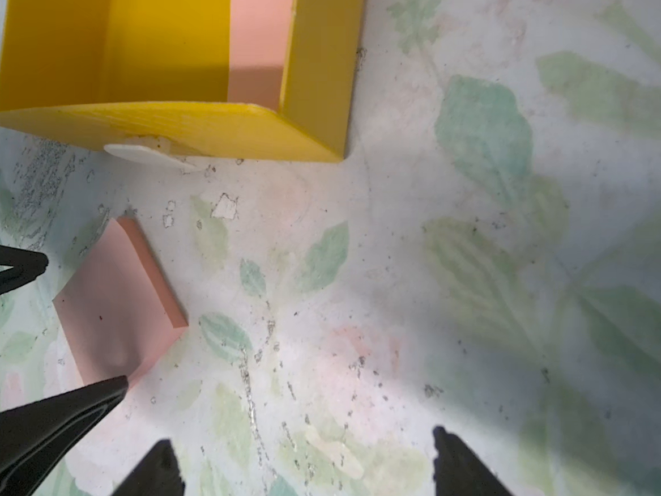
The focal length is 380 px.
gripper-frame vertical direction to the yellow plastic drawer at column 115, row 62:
Up
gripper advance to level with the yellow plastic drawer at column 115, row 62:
208 mm
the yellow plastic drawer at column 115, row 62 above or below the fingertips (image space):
Above
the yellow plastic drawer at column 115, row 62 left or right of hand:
Left
